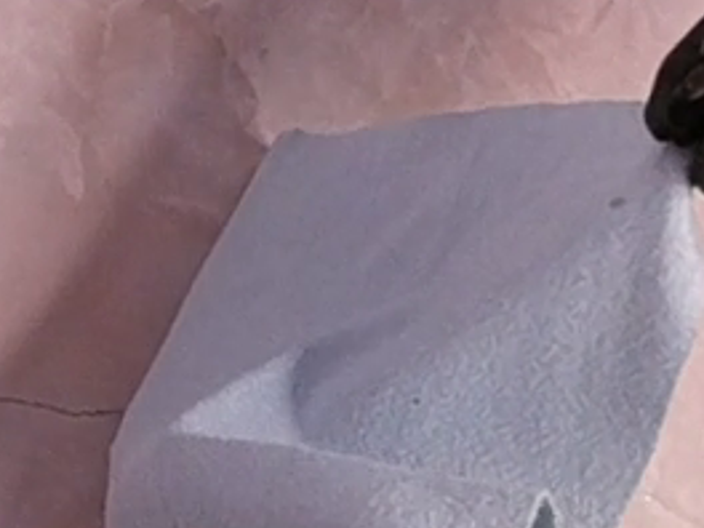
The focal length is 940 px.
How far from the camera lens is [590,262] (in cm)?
9.5

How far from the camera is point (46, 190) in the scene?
18.1 centimetres

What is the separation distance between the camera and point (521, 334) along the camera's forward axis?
98 millimetres

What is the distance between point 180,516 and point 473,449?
0.04 meters

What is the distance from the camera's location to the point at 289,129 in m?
0.21

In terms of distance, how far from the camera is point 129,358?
0.18 meters

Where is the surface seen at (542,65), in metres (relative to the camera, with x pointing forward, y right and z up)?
(0.259, 0.054, 0.056)

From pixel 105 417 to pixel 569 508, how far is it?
0.10 metres

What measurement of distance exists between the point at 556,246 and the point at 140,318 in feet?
0.34

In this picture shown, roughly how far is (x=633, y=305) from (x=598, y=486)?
0.02 metres

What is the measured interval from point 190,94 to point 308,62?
0.03 metres

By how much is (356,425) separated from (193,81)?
12.0 centimetres

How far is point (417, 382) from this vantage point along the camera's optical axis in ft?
0.34

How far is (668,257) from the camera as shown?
0.304 feet

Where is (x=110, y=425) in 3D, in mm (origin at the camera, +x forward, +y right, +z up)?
(171, -45, -30)

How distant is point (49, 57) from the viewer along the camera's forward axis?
0.627 feet

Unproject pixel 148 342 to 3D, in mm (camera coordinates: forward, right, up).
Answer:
(180, -39, -15)

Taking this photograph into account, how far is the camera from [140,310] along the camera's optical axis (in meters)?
0.18
